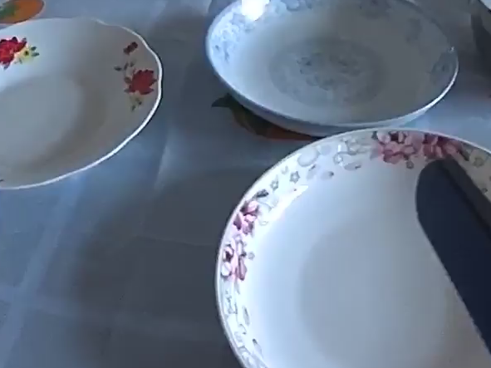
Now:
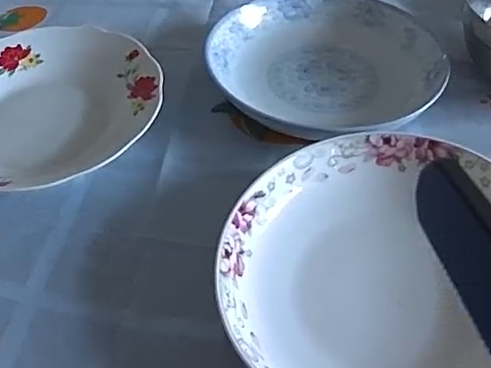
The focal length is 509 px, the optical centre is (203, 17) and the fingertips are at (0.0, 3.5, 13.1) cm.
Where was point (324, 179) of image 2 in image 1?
[329, 177]
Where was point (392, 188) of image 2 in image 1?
[399, 186]
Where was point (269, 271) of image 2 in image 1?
[272, 274]
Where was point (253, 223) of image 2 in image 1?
[256, 224]
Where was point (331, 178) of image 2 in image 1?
[336, 176]
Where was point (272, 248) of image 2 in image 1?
[275, 250]
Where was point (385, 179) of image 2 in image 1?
[392, 176]
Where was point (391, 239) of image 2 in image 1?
[397, 240]
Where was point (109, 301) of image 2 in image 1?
[103, 303]
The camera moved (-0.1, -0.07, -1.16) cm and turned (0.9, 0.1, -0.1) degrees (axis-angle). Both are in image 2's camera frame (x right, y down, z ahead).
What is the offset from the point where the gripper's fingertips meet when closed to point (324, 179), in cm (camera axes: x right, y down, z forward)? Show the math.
Same point in image 1: (329, 177)
Lens distortion: too large to triangulate
Depth ≈ 26.9 cm
Right of the camera ≈ 6.8 cm
Down from the camera ≈ 9.0 cm
Offset = (right, down, depth) - fingertips = (6.8, 9.0, 26.9) - (0.0, 3.5, 13.1) = (6.8, 5.5, 13.8) cm
Would the fingertips close on that exact spot? no
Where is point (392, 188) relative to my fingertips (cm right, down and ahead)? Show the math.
Same point in image 1: (399, 186)
Lens distortion: too large to triangulate
Depth ≈ 26.6 cm
Right of the camera ≈ 10.8 cm
Down from the camera ≈ 9.8 cm
Offset = (right, down, depth) - fingertips = (10.8, 9.8, 26.6) - (0.0, 3.5, 13.1) = (10.8, 6.3, 13.5) cm
Would the fingertips close on that exact spot? no
